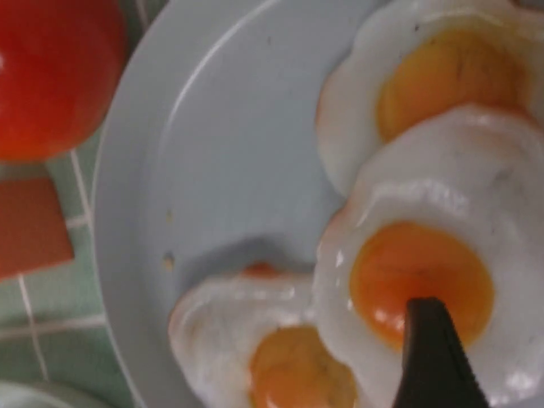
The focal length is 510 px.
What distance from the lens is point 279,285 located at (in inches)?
6.82

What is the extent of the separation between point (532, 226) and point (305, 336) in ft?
0.261

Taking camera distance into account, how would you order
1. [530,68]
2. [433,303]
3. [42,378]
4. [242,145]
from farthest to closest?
[42,378]
[242,145]
[530,68]
[433,303]

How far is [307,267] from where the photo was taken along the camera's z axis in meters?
0.170

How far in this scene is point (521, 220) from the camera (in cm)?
12.7

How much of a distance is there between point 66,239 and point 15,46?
0.092 metres

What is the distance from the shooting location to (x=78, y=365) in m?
0.228

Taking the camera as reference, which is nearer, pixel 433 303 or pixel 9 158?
pixel 433 303

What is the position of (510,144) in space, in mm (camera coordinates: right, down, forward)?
(60, -15, 126)

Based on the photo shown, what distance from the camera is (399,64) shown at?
0.473 feet

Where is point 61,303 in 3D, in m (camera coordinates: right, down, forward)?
(-0.091, 0.043, 0.232)

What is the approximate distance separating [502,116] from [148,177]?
123mm

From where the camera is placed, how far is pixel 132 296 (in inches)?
7.74

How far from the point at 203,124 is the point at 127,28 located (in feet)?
0.141

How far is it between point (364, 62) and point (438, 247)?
5.8 cm

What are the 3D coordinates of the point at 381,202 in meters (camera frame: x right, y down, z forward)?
(0.030, 0.000, 0.141)

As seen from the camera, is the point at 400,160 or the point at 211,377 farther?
the point at 211,377

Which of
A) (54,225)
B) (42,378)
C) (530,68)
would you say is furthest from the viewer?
(42,378)

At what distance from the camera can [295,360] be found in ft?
0.560

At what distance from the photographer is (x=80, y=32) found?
0.161m

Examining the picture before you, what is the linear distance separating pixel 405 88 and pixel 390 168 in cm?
2.4

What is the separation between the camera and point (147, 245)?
196 millimetres
